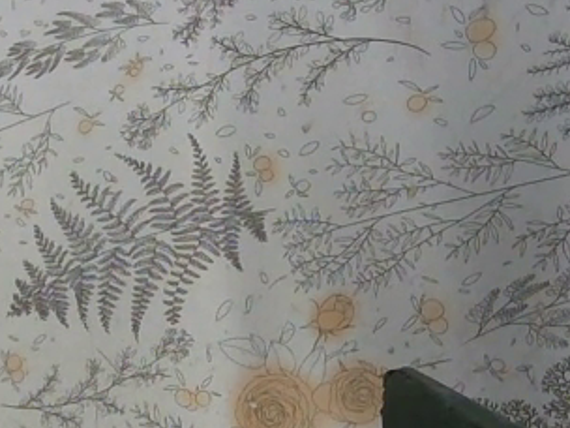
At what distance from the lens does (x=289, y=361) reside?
360mm

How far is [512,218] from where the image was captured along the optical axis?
13.68 inches

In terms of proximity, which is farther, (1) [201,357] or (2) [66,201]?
(2) [66,201]

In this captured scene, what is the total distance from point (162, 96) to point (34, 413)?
0.621ft

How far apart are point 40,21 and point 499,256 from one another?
0.286 metres

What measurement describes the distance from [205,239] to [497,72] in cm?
15.8

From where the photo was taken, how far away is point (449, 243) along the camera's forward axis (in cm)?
35.2

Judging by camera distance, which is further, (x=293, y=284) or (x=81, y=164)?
(x=81, y=164)

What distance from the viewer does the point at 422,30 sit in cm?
37.2

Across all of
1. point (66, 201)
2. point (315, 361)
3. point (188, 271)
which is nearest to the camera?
point (315, 361)

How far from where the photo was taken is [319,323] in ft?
1.180

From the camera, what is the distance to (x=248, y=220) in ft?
1.237

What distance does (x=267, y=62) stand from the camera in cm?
38.9

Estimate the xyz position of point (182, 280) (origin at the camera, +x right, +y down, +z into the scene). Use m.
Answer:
(-0.053, 0.035, 0.380)

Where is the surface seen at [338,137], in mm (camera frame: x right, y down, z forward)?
(25, -36, 373)

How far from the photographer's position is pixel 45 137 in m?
0.415

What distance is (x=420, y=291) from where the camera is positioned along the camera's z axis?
0.351 meters

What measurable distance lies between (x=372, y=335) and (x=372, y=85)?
0.121 meters

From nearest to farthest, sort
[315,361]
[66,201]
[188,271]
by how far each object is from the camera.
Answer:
[315,361] < [188,271] < [66,201]

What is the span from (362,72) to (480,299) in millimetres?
123

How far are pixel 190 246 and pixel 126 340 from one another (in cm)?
6.1

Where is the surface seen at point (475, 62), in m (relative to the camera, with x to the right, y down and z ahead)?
(0.086, -0.069, 0.364)
